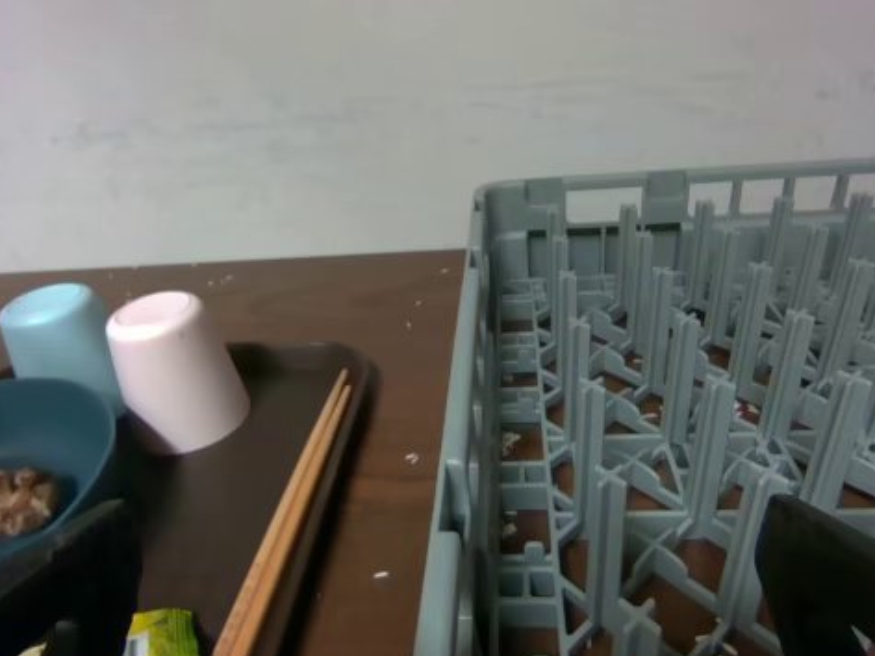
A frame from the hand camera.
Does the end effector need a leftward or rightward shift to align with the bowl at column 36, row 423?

left

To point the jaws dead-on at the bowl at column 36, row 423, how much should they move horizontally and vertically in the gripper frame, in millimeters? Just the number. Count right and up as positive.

[-258, -133]

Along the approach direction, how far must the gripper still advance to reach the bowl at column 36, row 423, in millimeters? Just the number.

237

